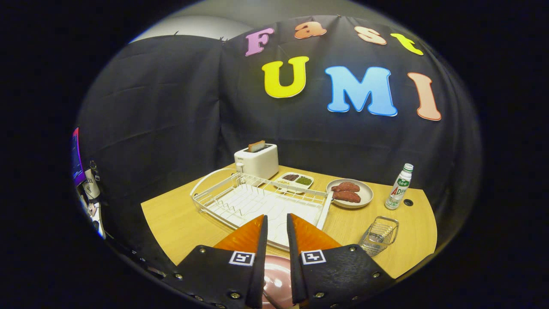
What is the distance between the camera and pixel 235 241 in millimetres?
84

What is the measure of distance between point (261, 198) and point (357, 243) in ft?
1.230

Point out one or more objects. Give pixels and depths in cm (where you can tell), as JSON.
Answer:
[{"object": "glossy pink plate", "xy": [274, 279]}, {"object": "bottle", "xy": [399, 186]}, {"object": "small wire basket", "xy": [379, 235]}, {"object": "white dish rack", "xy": [257, 201], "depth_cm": 48.3}, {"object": "wooden table", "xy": [171, 223], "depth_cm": 35.0}, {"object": "white toaster", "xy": [257, 161], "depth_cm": 58.4}]

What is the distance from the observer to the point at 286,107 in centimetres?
74.1

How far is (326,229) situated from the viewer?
0.352 metres

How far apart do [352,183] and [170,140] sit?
1052 millimetres

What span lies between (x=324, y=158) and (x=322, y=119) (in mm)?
238

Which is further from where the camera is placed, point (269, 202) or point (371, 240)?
point (269, 202)

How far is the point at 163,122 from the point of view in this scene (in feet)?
2.035

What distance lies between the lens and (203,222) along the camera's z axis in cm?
38.3

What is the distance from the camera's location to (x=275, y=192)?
54.0 centimetres

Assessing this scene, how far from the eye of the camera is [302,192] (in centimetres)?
53.2

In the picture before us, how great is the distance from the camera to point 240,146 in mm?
1004

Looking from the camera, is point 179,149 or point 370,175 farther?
point 179,149

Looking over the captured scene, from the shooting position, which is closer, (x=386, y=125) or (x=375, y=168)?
(x=386, y=125)

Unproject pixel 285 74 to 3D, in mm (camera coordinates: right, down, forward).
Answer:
(42, -570, 673)

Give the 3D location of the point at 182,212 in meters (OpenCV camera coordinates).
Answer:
(-0.375, 0.236, 0.424)

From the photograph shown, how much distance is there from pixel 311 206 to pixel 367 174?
39.7 cm
